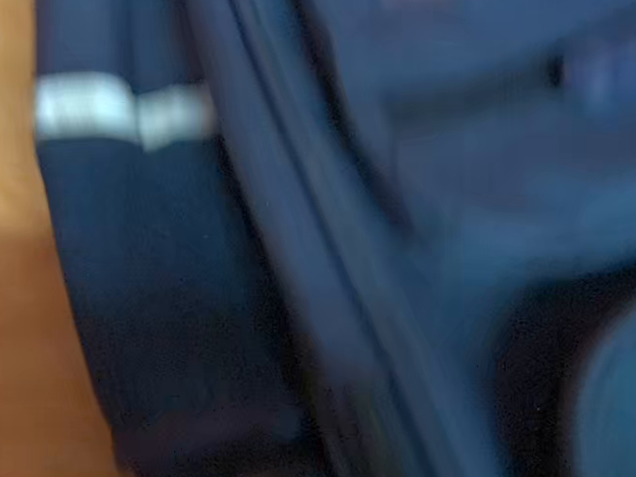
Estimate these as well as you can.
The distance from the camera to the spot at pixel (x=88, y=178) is 16.1 centimeters.
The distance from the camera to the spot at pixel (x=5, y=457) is 15.1 centimeters.
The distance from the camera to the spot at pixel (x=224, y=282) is 16.2 centimeters.
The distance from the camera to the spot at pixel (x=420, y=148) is 16.5 centimeters.
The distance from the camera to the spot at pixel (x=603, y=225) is 16.5 centimeters.
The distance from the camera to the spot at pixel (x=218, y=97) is 16.6 centimeters.
